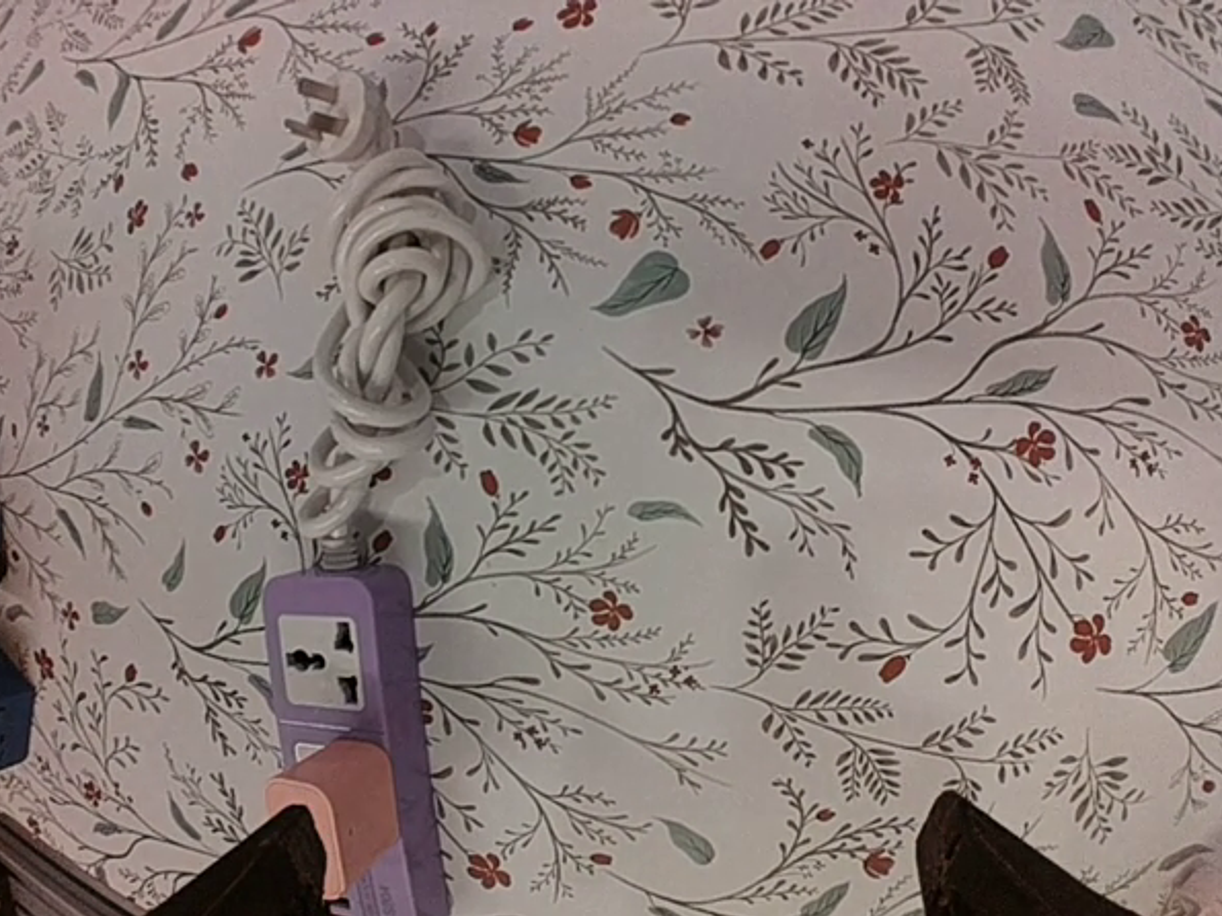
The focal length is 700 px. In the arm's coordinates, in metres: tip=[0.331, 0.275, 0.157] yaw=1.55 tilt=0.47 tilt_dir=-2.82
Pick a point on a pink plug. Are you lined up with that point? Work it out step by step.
Pink plug: at (344, 781)
Spot straight below the gripper: (690, 642)
Error right in the picture ~ -0.103 m
Error up in the picture ~ -0.037 m
Picture right, in the arm's axes = (cos(yaw), sin(yaw)) = (cos(1.55), sin(1.55)) = (0.021, 1.000)
Picture up, in the arm's axes = (-sin(yaw), cos(yaw)) = (-1.000, 0.021)
Move = error right * picture right + error up * picture up = -0.103 * (0.021, 1.000) + (-0.037) * (-1.000, 0.021) = (0.035, -0.104) m
New position = tip + move = (0.331, 0.275) + (0.035, -0.104) = (0.366, 0.171) m
Distance to move = sqrt(0.035**2 + (-0.104)**2) = 0.110 m
Lined up (within 0.02 m)? 0.110 >= 0.02, so no
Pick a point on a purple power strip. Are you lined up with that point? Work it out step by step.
Purple power strip: at (329, 699)
Spot straight below the gripper: (690, 642)
Error right in the picture ~ -0.125 m
Error up in the picture ~ -0.020 m
Picture right, in the arm's axes = (cos(yaw), sin(yaw)) = (cos(1.55), sin(1.55)) = (0.021, 1.000)
Picture up, in the arm's axes = (-sin(yaw), cos(yaw)) = (-1.000, 0.021)
Move = error right * picture right + error up * picture up = -0.125 * (0.021, 1.000) + (-0.020) * (-1.000, 0.021) = (0.017, -0.125) m
New position = tip + move = (0.331, 0.275) + (0.017, -0.125) = (0.348, 0.150) m
Distance to move = sqrt(0.017**2 + (-0.125)**2) = 0.126 m
Lined up (within 0.02 m)? 0.126 >= 0.02, so no
